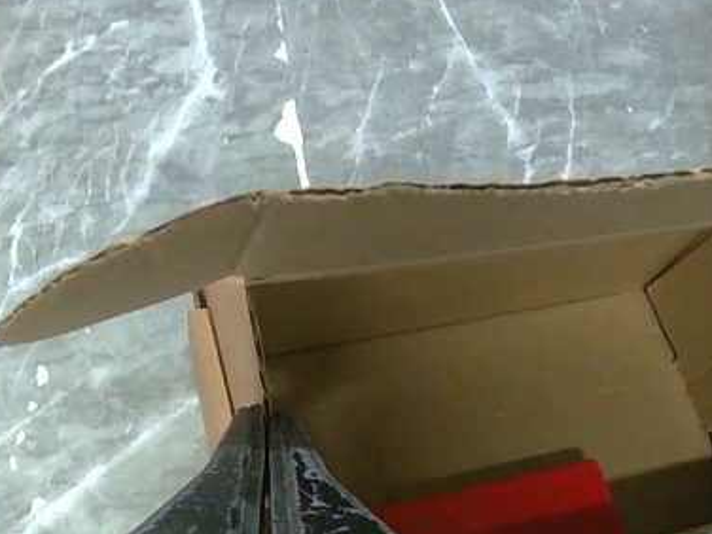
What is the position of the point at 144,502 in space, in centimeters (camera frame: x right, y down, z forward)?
(-6.8, 7.6, 22.8)

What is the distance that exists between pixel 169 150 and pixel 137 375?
0.092m

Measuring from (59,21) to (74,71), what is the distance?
0.026 m

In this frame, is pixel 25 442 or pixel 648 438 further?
pixel 648 438

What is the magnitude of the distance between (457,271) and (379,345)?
0.162 feet

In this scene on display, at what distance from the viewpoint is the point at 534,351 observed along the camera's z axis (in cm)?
28.3

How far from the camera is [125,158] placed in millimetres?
282

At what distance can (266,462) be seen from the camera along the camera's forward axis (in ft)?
0.385

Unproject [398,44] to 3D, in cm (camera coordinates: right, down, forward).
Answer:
(1.7, -9.4, 33.2)

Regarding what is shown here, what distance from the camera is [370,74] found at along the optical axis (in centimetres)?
32.2

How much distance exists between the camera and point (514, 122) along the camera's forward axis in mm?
326

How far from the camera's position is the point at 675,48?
361 mm

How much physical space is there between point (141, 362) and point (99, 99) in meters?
0.111

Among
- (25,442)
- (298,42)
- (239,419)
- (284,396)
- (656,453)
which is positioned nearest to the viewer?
(239,419)

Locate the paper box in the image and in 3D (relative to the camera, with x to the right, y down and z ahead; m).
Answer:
[470, 360], at (0.041, 0.035, 0.276)

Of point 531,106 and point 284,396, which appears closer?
point 284,396

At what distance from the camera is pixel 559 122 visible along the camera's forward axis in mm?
330

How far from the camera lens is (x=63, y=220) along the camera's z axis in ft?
0.874
